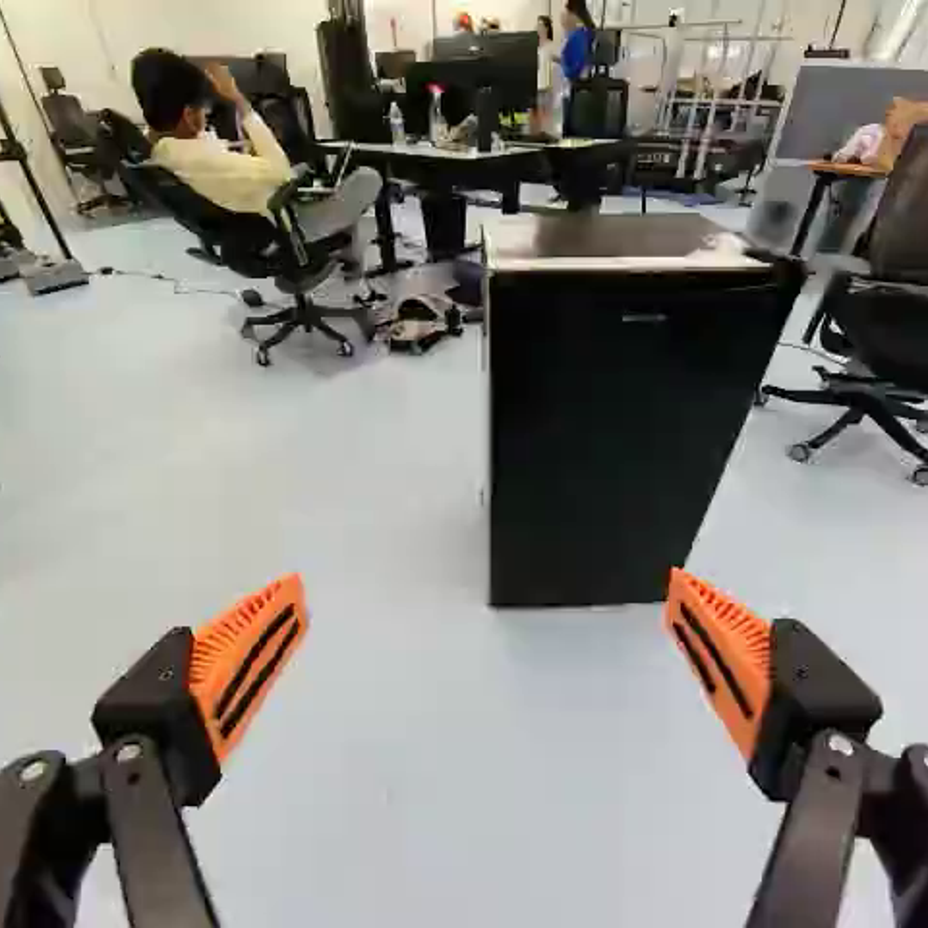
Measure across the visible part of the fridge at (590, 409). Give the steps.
True size ≈ 46.6 cm
Edge pixels: (489, 408), (750, 412)
Apparent size = sqrt((750 - 489)^2 + (412 - 408)^2) = 261 px
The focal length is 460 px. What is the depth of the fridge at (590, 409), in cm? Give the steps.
Distance from the camera = focal length * true size / apparent size = 460 * 46.6 / 261 = 82.1 cm
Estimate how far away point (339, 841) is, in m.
0.790
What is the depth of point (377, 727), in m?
0.935
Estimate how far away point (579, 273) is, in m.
0.680
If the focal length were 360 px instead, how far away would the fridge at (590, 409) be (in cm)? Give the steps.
Distance from the camera = focal length * true size / apparent size = 360 * 46.6 / 261 = 64.3 cm
